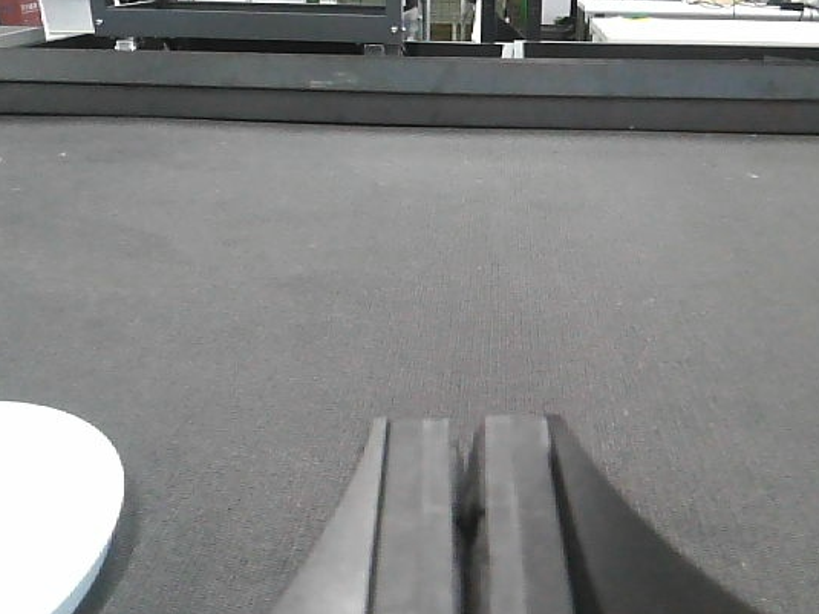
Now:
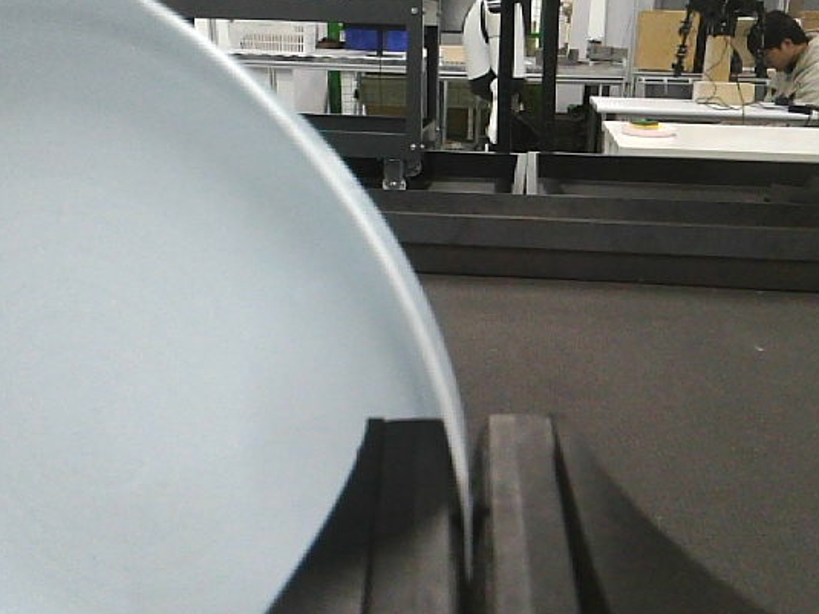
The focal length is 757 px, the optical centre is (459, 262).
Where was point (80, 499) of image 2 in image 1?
out of view
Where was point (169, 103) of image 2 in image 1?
out of view
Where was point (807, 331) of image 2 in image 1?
[803, 162]
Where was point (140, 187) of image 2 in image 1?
out of view
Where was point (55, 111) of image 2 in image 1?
out of view
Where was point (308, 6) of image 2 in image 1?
out of view
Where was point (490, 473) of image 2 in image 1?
on the gripper
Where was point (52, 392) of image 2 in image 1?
out of view
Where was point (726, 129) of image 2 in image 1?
[717, 22]
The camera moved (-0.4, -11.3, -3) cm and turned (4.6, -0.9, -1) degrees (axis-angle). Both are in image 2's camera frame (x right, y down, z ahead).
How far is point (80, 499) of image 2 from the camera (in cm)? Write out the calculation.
Match in image 1: out of view, so can't triangulate
Depth ≈ 15.3 cm
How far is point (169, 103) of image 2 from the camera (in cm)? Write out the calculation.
Match in image 1: out of view, so can't triangulate
Depth ≈ 13.4 cm
